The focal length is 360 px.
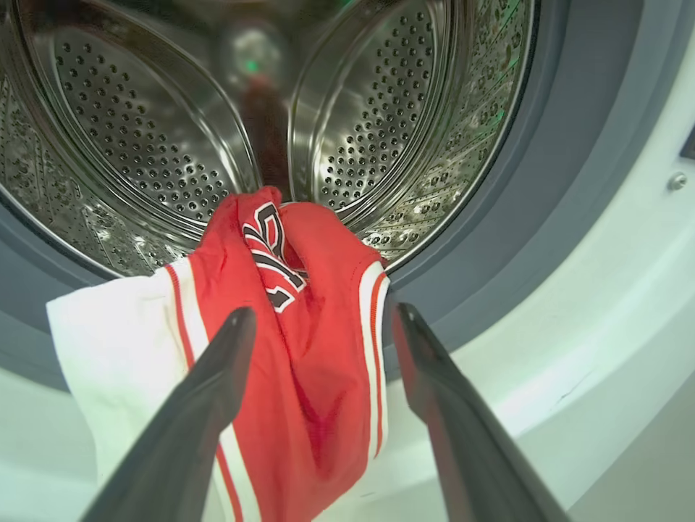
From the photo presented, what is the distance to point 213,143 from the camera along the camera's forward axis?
0.439 m

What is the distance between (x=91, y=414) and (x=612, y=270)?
0.257 m

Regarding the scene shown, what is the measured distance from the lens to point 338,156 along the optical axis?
1.597ft

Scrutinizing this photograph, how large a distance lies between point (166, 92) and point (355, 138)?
0.787 feet

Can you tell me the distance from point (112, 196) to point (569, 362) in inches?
19.84

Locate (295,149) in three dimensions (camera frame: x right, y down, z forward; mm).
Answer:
(-69, -146, 457)

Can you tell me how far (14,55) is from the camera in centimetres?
31.5

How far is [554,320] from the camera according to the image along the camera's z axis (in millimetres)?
201

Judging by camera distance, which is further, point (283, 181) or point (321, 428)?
point (283, 181)

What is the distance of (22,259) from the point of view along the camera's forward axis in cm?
16.4

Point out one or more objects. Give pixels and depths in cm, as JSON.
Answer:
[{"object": "steel drum", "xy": [145, 144], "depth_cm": 42.6}, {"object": "washing machine", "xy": [630, 254], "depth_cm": 18.8}, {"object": "clothes", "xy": [305, 318], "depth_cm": 16.7}]

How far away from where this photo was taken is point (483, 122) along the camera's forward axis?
0.398 metres

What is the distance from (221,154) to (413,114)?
26.2 centimetres

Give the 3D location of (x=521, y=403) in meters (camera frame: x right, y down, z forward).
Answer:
(0.104, 0.085, 0.218)

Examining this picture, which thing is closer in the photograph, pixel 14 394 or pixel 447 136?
pixel 14 394

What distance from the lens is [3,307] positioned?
133 mm

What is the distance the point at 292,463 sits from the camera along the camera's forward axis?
142mm

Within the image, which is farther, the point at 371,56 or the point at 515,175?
the point at 371,56
